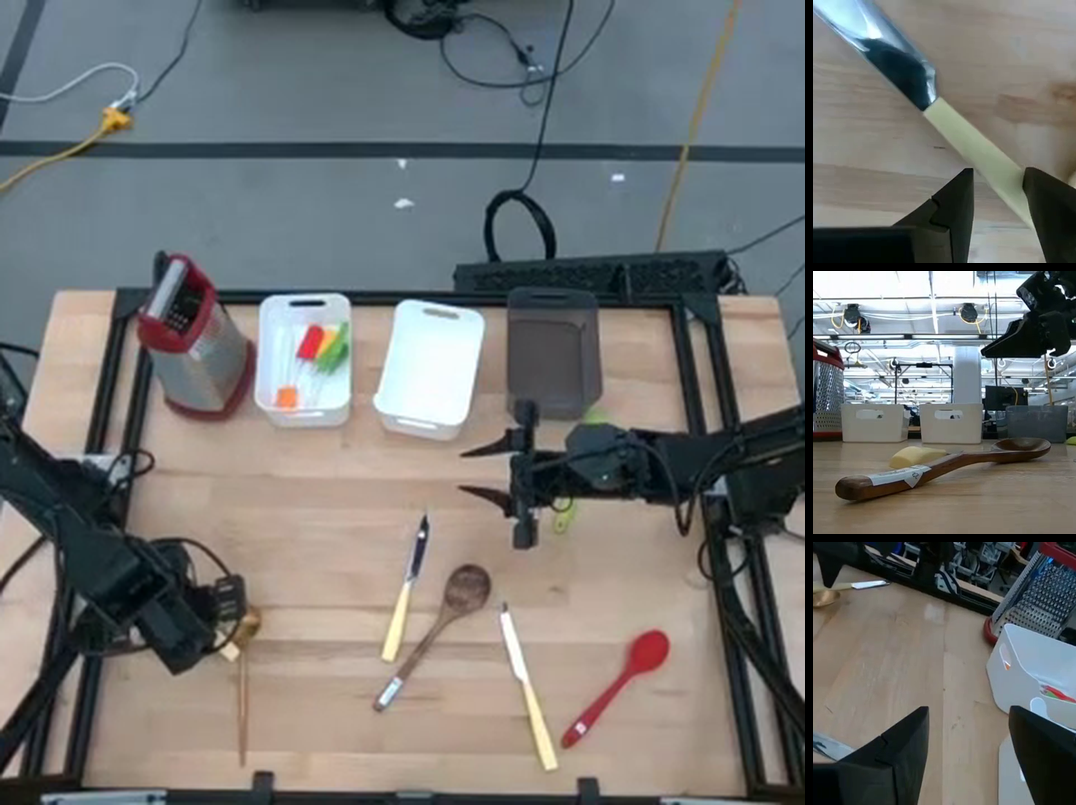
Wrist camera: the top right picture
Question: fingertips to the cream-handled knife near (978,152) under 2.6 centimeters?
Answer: yes

